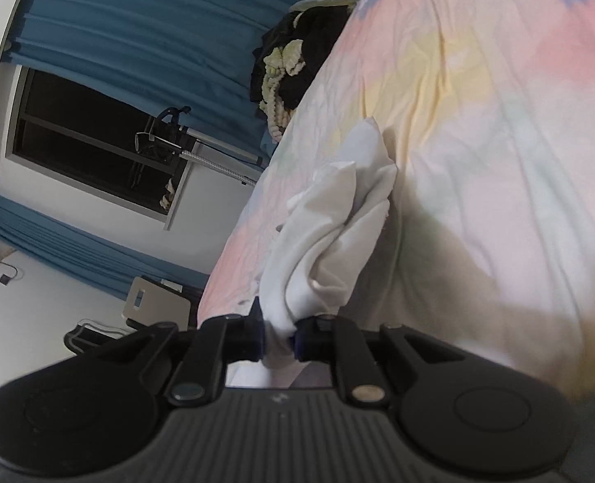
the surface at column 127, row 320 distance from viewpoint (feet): 4.0
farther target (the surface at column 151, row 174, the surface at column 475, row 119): surface at column 151, row 174
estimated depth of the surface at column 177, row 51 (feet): 4.4
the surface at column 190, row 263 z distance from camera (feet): 7.0
